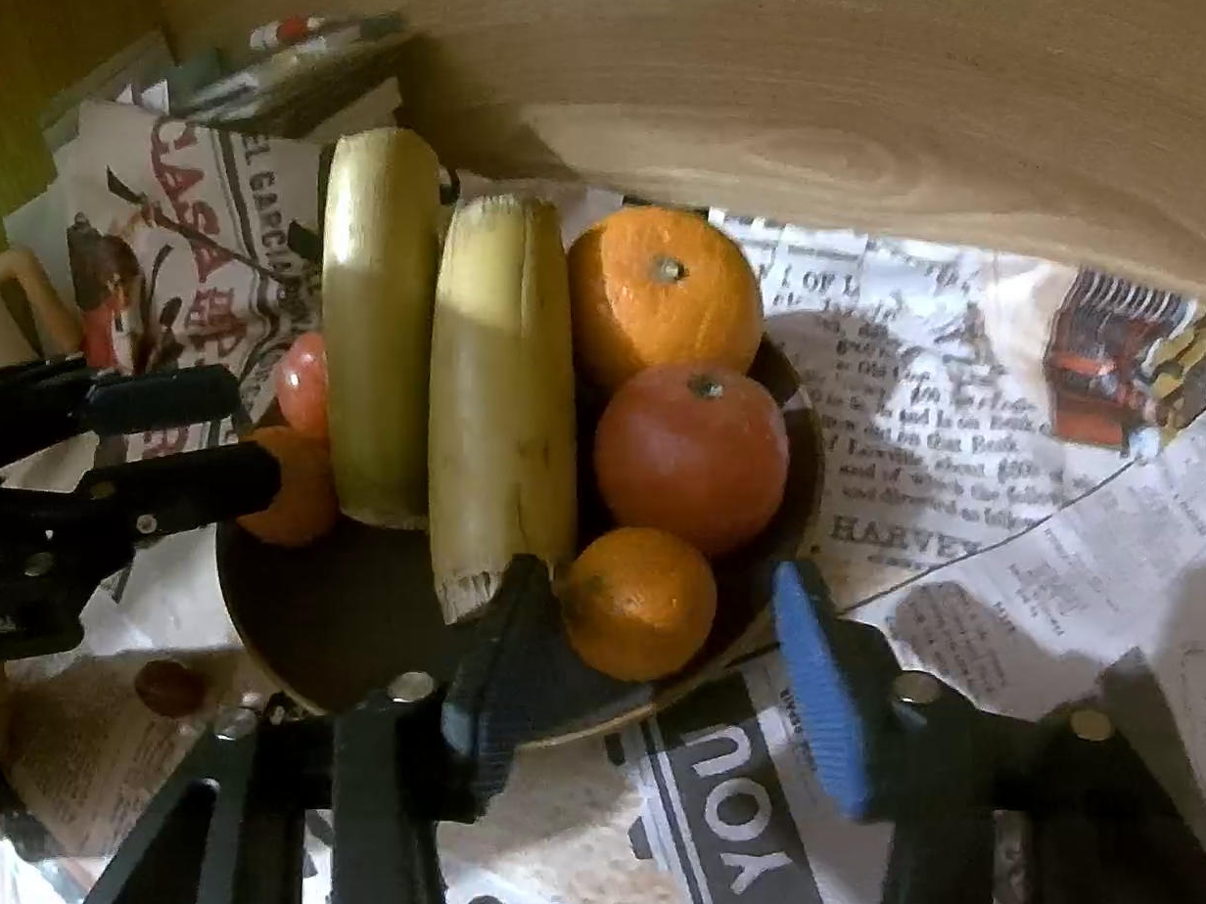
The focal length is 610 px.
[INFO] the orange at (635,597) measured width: 3.2 cm
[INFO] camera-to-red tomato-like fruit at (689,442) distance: 13.5 cm
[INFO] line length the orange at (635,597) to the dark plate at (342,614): 8.9 cm
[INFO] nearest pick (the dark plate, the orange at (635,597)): The orange
